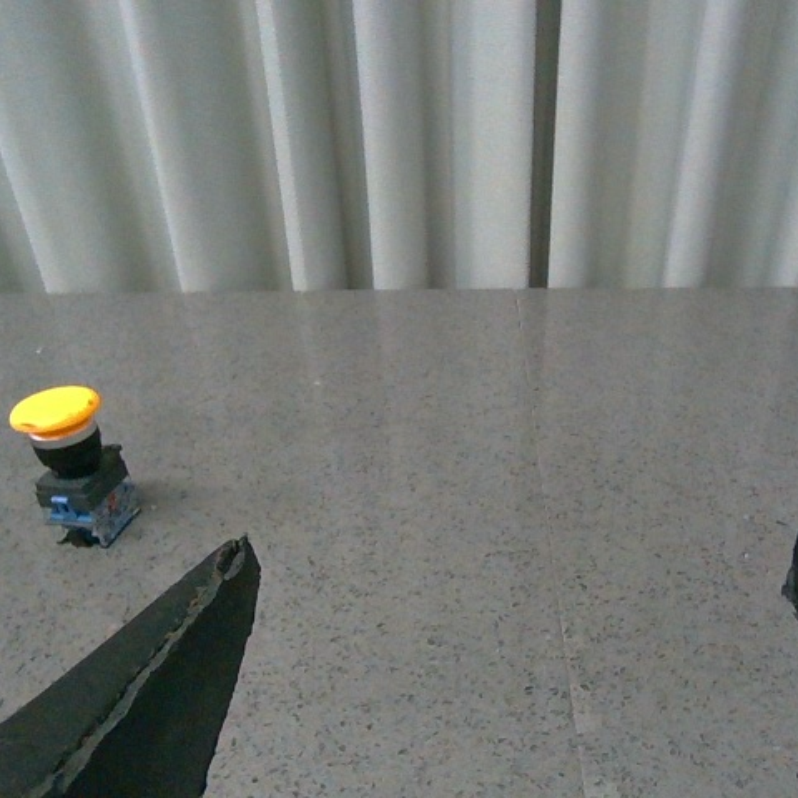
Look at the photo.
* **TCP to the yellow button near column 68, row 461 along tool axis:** 18.5 centimeters
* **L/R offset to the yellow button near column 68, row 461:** 19.3 centimeters left
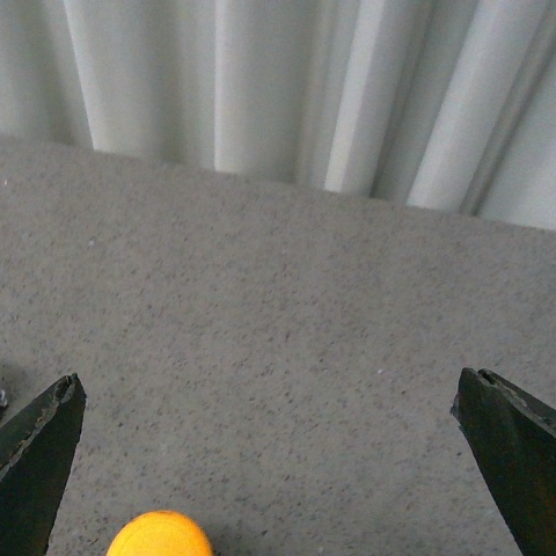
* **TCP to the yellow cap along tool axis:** 2.2 centimeters
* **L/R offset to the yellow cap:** 2.9 centimeters left
